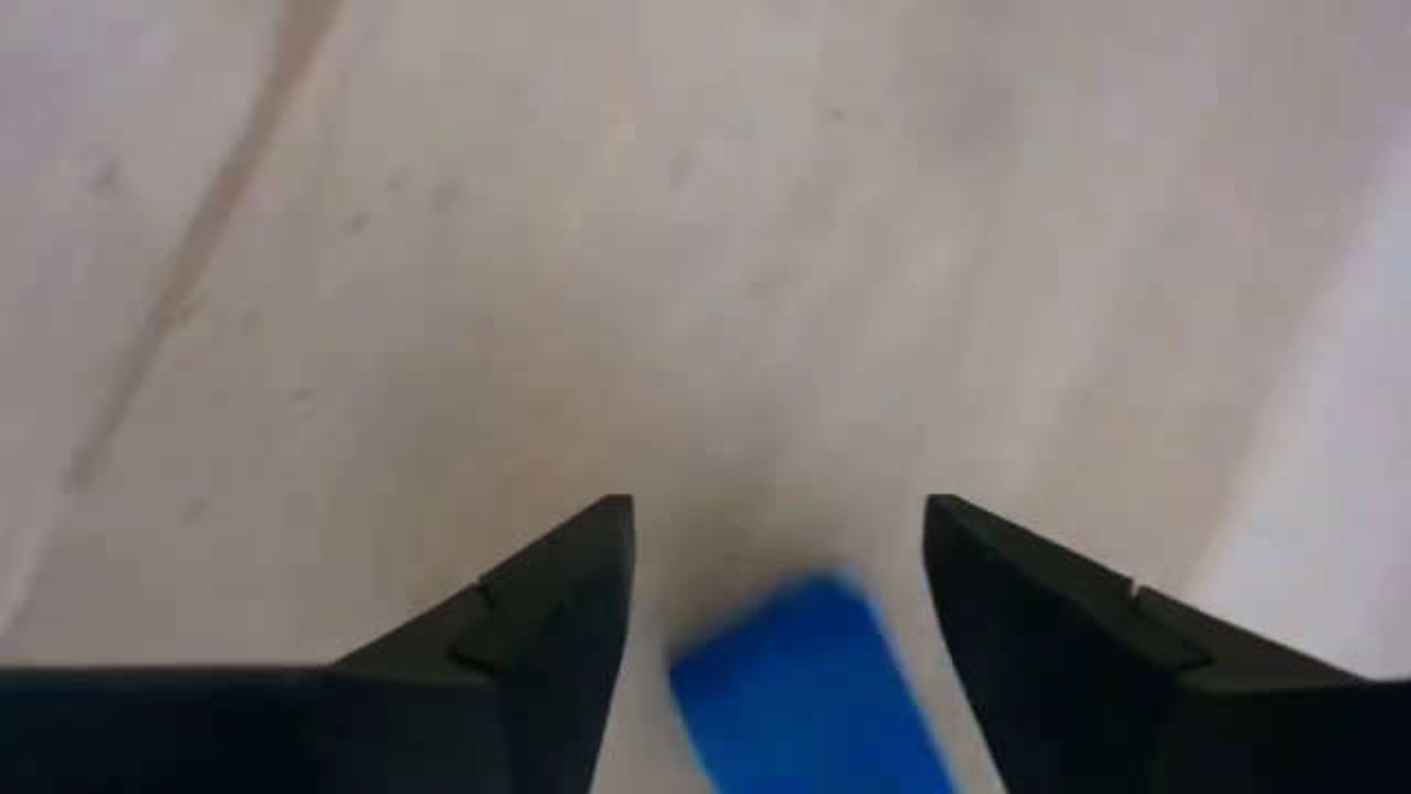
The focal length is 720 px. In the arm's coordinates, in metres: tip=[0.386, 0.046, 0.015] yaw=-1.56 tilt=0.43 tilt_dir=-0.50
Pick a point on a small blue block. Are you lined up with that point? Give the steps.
Small blue block: at (801, 715)
Where the gripper would land: (747, 510)
Offset right in the image ≈ 0.007 m
Offset up in the image ≈ -0.034 m
Image right, in the arm's axes = (cos(yaw), sin(yaw)) = (cos(-1.56), sin(-1.56)) = (0.011, -1.000)
Image up, in the arm's axes = (-sin(yaw), cos(yaw)) = (1.000, 0.011)
Move = offset right × image right + offset up × image up = 0.007 × (0.011, -1.000) + (-0.034) × (1.000, 0.011) = (-0.034, -0.007) m
Target = tip + move = (0.386, 0.046) + (-0.034, -0.007) = (0.352, 0.039) m
Distance to move = √((-0.034)² + (-0.007)²) = 0.035 m
Lined up (within 0.02 m)? 0.035 ≥ 0.02, so no
